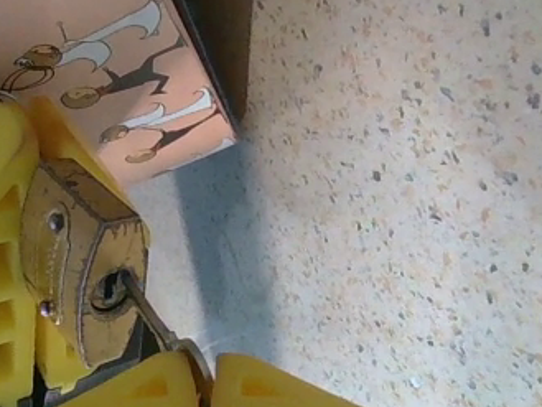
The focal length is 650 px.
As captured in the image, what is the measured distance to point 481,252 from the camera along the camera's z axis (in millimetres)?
150

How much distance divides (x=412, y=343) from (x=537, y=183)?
0.253 ft

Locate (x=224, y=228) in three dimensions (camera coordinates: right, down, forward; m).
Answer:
(-0.024, 0.012, 0.332)

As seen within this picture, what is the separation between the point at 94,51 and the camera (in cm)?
15.0

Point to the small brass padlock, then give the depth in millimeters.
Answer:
(86, 264), 104 millimeters

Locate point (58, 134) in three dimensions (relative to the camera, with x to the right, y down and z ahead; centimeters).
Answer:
(-4.1, -1.3, 12.2)

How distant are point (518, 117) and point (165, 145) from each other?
4.96 inches

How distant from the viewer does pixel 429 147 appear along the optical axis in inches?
6.12

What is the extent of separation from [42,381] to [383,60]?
0.360 feet

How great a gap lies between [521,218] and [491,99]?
0.080 feet

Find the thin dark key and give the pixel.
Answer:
[150, 322]

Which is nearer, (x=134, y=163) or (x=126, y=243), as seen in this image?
(x=126, y=243)

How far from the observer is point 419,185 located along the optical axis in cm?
16.4

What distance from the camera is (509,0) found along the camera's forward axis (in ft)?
0.391

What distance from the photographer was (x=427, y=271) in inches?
6.78

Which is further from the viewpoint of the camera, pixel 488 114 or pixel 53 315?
pixel 488 114

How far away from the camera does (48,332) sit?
13.4 centimetres

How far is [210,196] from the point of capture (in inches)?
13.30

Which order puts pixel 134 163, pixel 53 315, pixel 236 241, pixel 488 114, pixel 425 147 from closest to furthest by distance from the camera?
pixel 53 315 < pixel 488 114 < pixel 425 147 < pixel 134 163 < pixel 236 241
